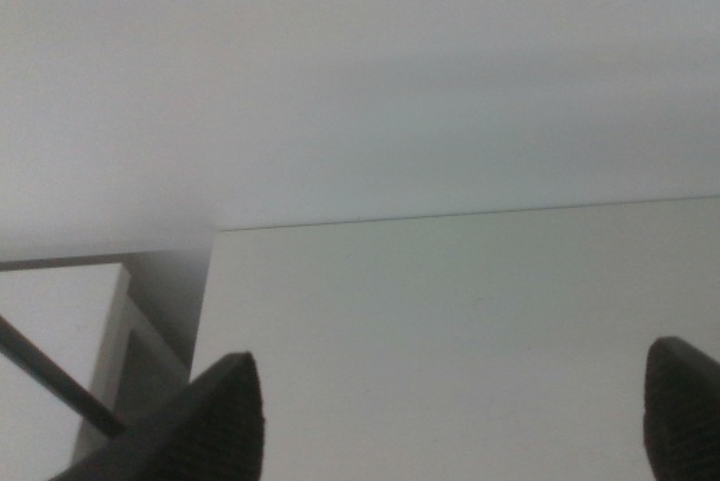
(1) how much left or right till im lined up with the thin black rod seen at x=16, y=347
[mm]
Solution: 294 mm left, roughly.
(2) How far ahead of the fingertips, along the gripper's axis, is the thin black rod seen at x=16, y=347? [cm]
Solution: 27.7 cm forward.
